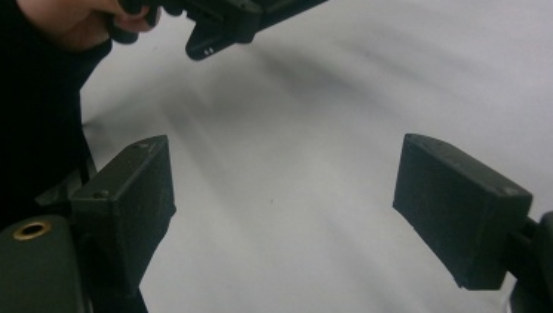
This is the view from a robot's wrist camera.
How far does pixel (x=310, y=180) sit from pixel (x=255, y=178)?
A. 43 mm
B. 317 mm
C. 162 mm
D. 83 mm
A
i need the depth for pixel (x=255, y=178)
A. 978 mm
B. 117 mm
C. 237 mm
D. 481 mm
C
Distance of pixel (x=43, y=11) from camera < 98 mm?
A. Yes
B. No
B
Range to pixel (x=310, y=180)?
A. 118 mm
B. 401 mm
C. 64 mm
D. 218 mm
D
